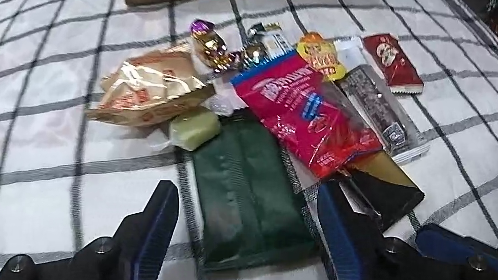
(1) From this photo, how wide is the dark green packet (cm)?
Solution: Around 4.5 cm.
